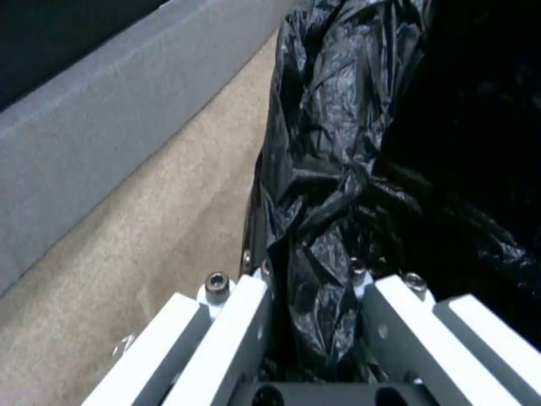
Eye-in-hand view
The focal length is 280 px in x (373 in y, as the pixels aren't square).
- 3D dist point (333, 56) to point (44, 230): 18 inches
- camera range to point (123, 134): 18 inches
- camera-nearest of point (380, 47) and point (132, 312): point (380, 47)
